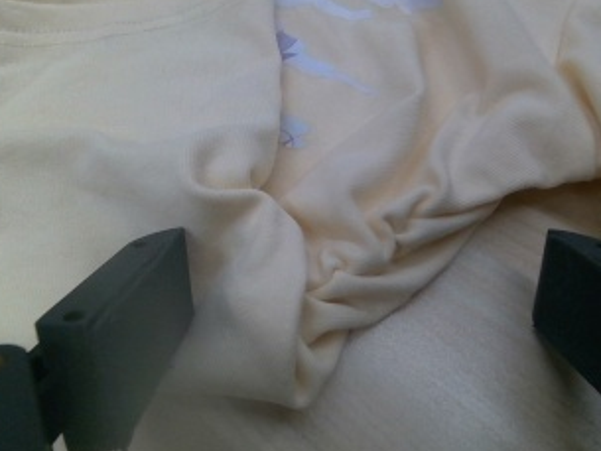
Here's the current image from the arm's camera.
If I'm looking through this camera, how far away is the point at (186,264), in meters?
0.086 meters

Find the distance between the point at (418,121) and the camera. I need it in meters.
0.113 meters

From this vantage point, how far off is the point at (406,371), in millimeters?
94 millimeters

